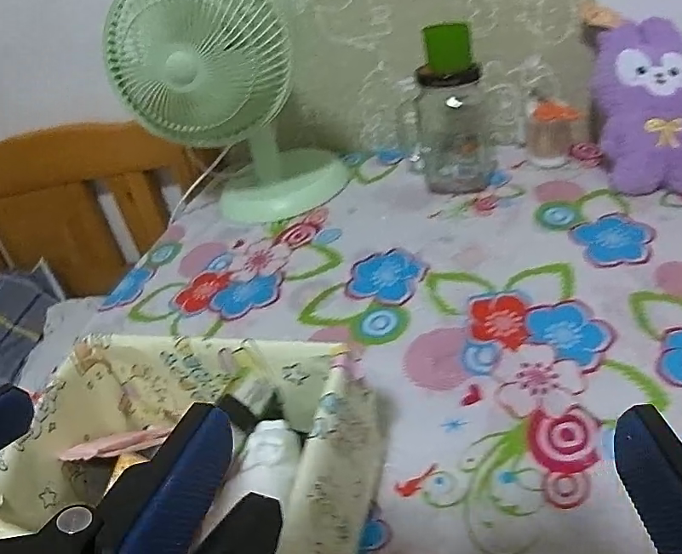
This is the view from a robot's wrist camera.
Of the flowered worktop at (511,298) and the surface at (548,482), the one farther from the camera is the flowered worktop at (511,298).
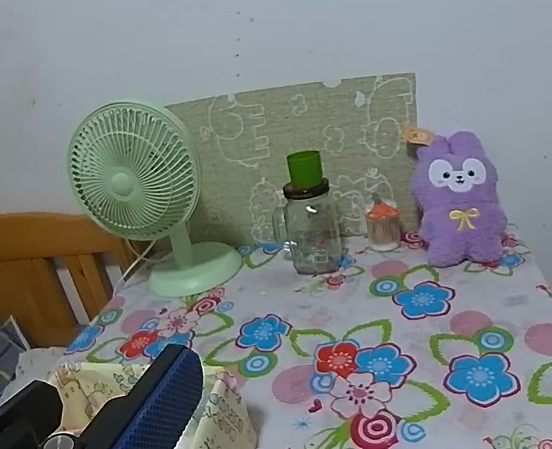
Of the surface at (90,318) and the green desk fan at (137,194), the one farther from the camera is the surface at (90,318).
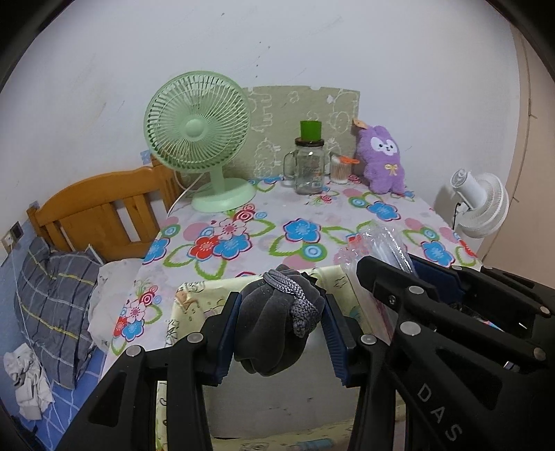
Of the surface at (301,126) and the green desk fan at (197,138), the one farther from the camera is the surface at (301,126).
